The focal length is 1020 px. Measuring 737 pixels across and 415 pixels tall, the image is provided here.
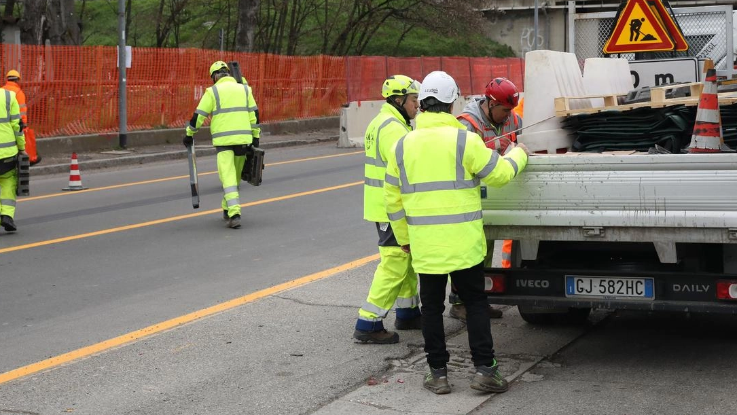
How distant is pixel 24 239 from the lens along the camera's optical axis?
11050 mm

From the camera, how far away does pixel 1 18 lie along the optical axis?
34270mm

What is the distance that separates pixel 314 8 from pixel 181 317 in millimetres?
37387

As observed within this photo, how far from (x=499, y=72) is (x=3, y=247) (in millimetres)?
29416

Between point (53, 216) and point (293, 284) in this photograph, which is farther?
point (53, 216)

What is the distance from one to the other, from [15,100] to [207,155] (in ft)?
36.2

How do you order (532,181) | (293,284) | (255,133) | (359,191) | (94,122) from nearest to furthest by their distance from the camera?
(532,181) < (293,284) < (255,133) < (359,191) < (94,122)

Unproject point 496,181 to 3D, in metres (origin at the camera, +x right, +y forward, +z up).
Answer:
(0.69, 5.51, 0.14)

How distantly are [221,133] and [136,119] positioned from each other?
12.5 meters

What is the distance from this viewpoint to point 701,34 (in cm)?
1084

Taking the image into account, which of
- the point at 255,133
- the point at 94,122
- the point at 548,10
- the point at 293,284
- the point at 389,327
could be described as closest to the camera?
the point at 389,327

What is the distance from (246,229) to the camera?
38.2 ft

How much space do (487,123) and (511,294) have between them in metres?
1.36

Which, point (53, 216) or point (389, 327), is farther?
point (53, 216)

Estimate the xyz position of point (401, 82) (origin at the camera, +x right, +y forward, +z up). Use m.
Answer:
(0.22, 6.71, 0.82)

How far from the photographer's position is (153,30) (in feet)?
193

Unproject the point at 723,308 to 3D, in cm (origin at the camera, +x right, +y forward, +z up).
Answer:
(197, 565, -56)

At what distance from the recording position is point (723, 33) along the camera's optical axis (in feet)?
35.3

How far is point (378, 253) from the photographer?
9.98 meters

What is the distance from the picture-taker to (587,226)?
19.1 ft

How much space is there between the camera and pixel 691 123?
6.59 meters

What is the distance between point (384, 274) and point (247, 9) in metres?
26.9

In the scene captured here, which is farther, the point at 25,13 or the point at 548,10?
the point at 548,10
